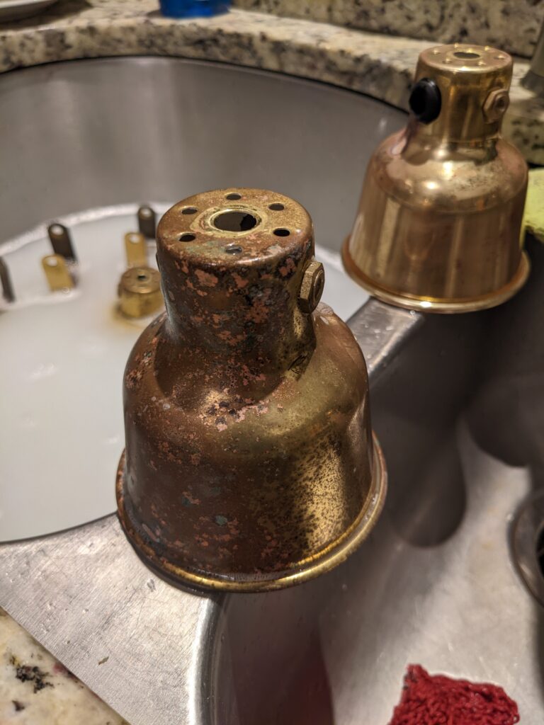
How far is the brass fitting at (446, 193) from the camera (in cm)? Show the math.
Edges: (434, 46), (434, 312)
Actual size: about 11.9 cm
Apparent size = 312 - 46 = 266 px
Focal length: about 570 px
Depth = focal length * actual size / apparent size = 570 * 11.9 / 266 = 25.5 cm
